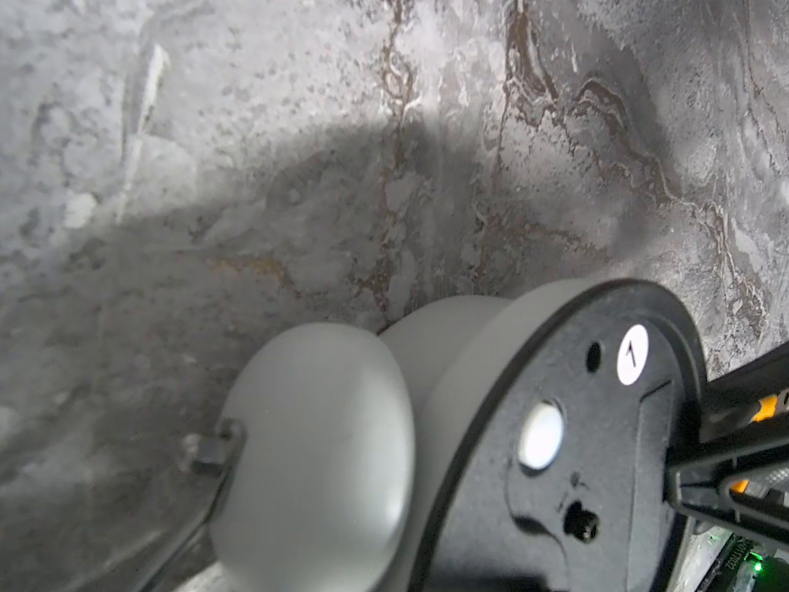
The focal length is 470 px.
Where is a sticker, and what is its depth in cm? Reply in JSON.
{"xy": [634, 344], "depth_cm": 10.1}
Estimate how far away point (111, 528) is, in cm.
8.5
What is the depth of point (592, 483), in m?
0.102
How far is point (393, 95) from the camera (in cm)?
10.5
